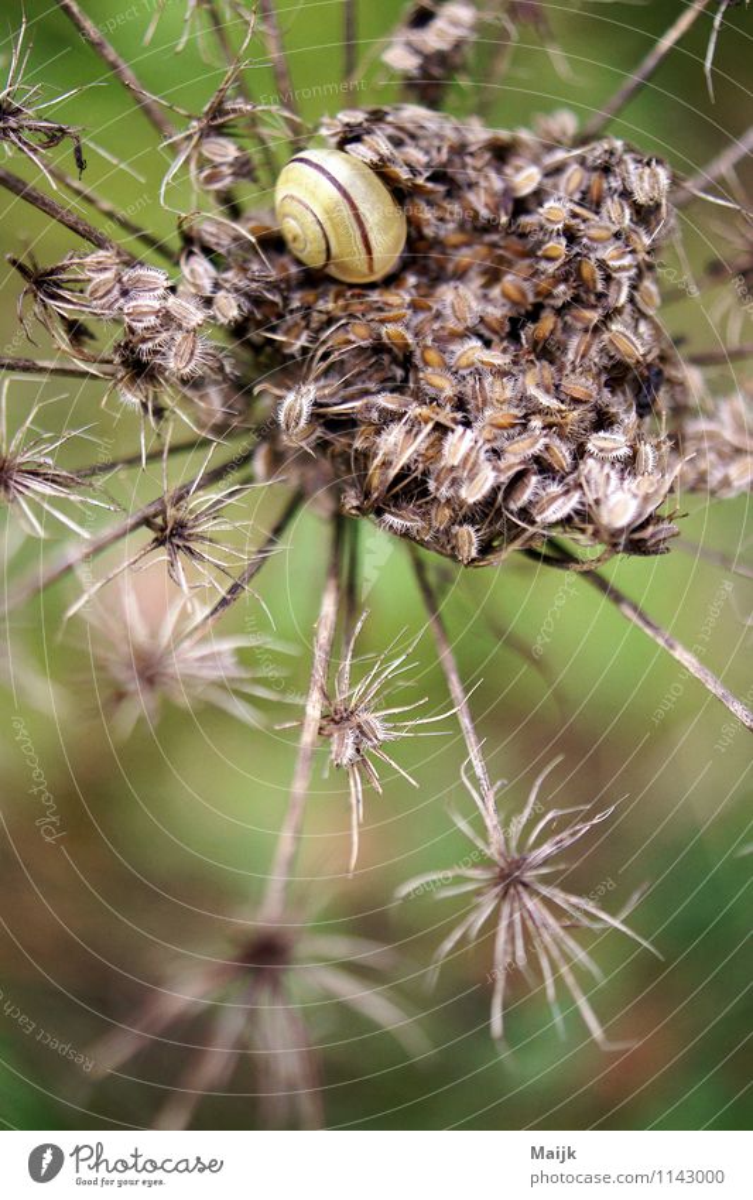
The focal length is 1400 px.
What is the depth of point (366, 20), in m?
0.20
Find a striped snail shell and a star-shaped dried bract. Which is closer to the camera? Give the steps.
Striped snail shell: at (339, 216), depth ~ 15.9 cm
Star-shaped dried bract: at (262, 1018), depth ~ 20.4 cm
Compare the depths: 15.9 < 20.4
Answer: striped snail shell
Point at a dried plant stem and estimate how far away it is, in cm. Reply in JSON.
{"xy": [307, 735], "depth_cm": 16.6}
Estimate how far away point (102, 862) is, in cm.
20.9
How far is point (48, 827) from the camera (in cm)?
20.6
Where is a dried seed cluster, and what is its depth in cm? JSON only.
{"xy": [437, 342], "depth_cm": 16.5}
